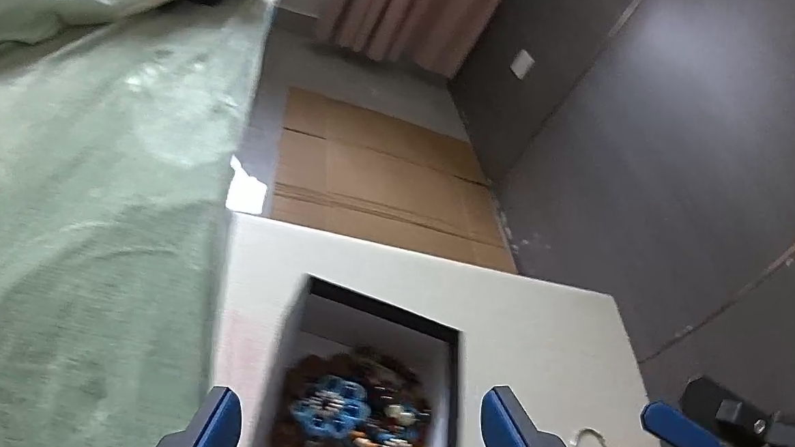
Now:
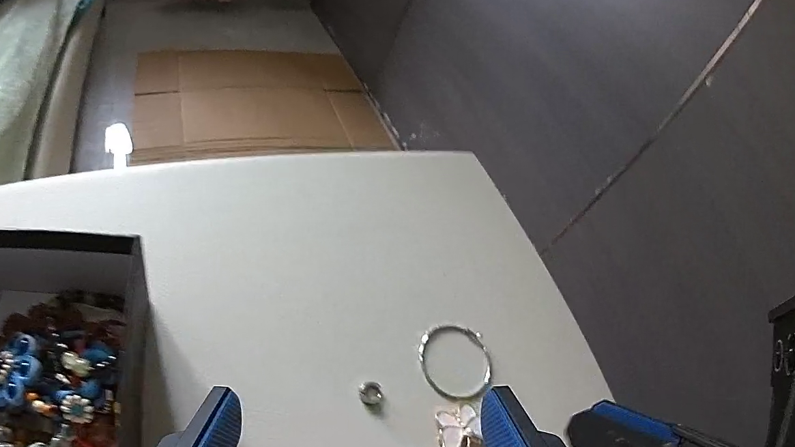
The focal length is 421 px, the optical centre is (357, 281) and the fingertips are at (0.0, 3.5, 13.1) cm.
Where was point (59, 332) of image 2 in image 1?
[376, 385]
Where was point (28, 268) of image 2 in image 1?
[343, 322]
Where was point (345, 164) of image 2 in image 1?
[519, 285]
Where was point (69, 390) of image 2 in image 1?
[393, 434]
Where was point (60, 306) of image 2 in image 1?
[367, 362]
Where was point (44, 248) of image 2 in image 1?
[365, 311]
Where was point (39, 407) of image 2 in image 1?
[363, 443]
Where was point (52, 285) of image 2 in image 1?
[351, 339]
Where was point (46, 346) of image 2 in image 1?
[371, 395]
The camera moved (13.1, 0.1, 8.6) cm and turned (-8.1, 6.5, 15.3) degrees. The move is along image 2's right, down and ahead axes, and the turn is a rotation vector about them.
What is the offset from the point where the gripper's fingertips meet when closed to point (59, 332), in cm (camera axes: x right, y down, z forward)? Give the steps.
In image 1: (376, 385)
Lens distortion: too large to triangulate
Estimated depth ≈ 15.7 cm
Right of the camera ≈ -13.7 cm
Down from the camera ≈ 2.3 cm
Offset = (right, down, depth) − fingertips = (-13.7, 2.3, 15.7) − (0.0, 3.5, 13.1) = (-13.7, -1.2, 2.6) cm
Is that point where the fingertips would close? no
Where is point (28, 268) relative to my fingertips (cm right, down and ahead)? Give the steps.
In image 1: (343, 322)
Lens distortion: too large to triangulate
Estimated depth ≈ 16.6 cm
Right of the camera ≈ -16.8 cm
Down from the camera ≈ -0.7 cm
Offset = (right, down, depth) − fingertips = (-16.8, -0.7, 16.6) − (0.0, 3.5, 13.1) = (-16.8, -4.2, 3.5) cm
Is that point where the fingertips would close? no
